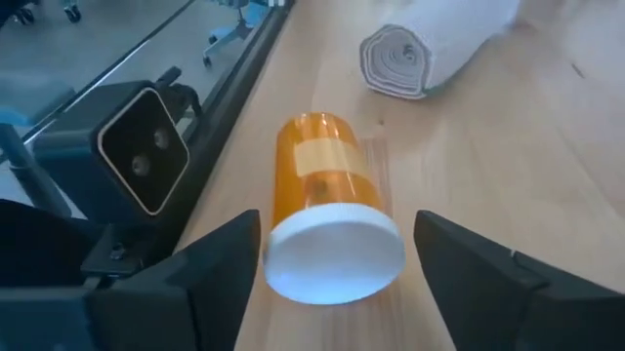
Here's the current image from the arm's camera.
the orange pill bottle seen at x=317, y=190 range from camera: 9.6 cm
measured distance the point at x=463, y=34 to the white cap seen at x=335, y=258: 18.2 cm
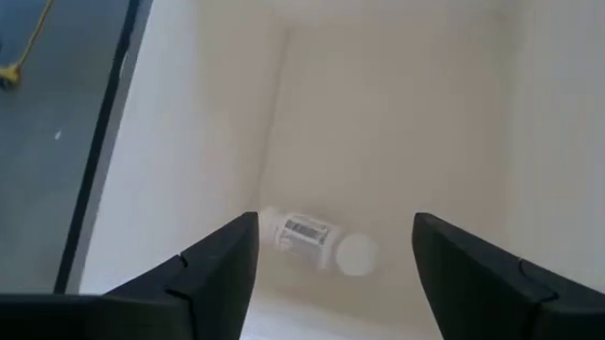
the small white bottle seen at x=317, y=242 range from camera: 40.3 cm
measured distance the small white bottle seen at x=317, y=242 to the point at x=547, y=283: 34.6 cm
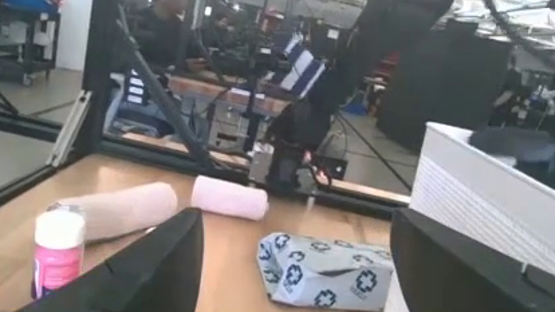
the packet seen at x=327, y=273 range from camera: 44.6 cm
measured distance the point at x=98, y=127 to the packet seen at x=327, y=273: 51.3 cm
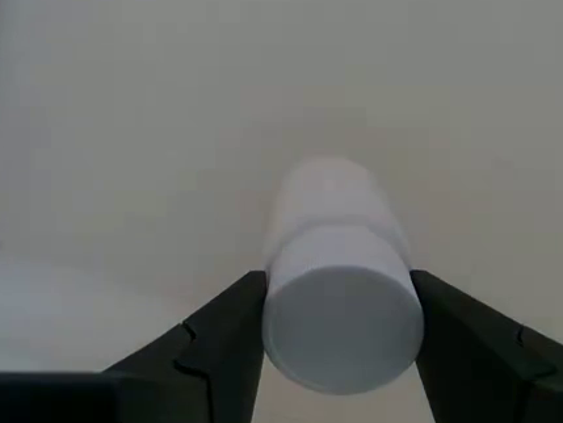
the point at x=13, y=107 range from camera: 15.9 cm
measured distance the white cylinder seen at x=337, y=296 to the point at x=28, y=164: 13.9 cm
